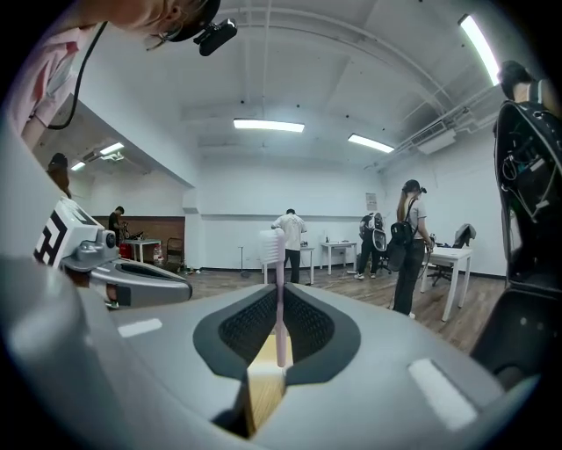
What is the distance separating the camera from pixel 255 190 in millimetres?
3185

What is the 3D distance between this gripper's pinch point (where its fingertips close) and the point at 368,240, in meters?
2.92

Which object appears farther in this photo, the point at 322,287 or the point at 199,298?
the point at 322,287

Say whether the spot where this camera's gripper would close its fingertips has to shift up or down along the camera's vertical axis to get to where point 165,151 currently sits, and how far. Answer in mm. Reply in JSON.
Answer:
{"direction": "up", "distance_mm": 1230}

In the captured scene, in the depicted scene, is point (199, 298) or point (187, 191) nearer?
point (199, 298)

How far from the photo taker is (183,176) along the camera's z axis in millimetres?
2280

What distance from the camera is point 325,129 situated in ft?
8.21

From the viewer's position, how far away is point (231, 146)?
2.82 meters

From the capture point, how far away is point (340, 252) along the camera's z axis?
335.7 cm

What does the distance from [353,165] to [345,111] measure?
72.98 inches

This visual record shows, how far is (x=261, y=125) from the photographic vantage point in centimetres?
184.5

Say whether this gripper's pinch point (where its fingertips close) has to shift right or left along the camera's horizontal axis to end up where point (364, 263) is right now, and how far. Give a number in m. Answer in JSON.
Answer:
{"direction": "right", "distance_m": 1.724}

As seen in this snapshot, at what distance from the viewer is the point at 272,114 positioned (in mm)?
2169

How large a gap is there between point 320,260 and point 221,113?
13.100 feet

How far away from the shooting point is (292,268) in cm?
214.5

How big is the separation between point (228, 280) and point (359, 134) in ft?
14.15

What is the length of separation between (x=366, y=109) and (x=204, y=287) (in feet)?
14.74

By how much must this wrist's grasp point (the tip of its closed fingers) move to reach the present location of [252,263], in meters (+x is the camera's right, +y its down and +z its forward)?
(-0.694, 0.941, 3.030)

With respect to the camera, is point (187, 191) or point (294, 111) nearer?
point (294, 111)

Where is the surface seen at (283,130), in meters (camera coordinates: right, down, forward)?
(0.044, -2.009, 2.575)

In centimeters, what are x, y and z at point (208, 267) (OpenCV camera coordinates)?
(-182.5, 113.5, 301.9)

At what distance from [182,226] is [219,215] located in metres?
1.11

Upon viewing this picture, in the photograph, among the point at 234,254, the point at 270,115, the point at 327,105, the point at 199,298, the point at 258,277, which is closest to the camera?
the point at 199,298

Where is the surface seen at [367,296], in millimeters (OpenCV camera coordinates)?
(1329, 1142, 1688)

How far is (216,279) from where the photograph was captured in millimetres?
2531

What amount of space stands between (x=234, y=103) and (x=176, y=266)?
365.9 centimetres

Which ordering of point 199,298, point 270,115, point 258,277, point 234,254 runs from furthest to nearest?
point 234,254
point 258,277
point 270,115
point 199,298
